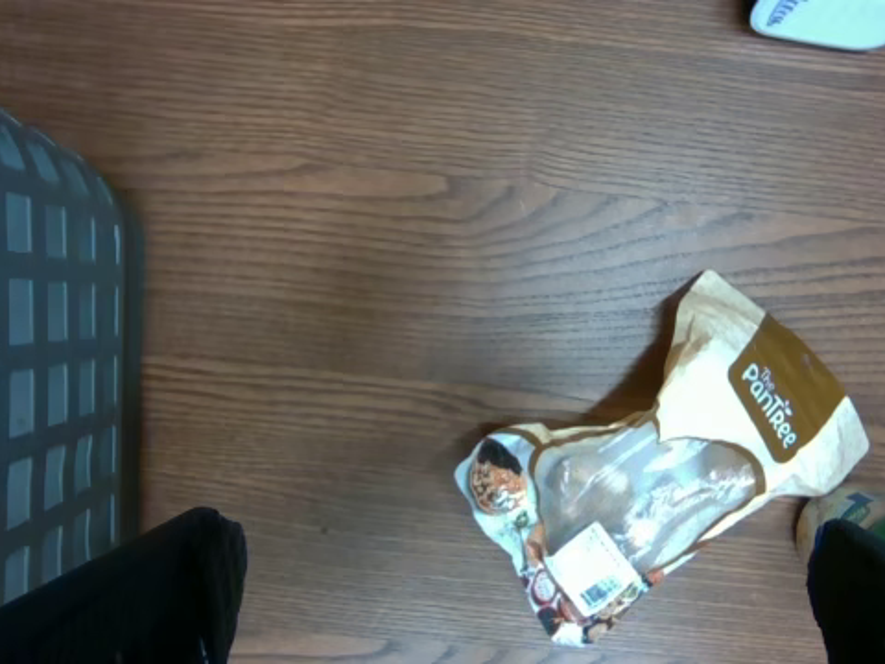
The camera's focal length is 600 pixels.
- Left or right: which way must the jaws travel to line up with the grey basket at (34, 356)?
- left
- Suppose you drive the end effector forward by 200 millimeters. Would you still come up short of the grey basket? Write 1 for yes and 0 for no.
- 0
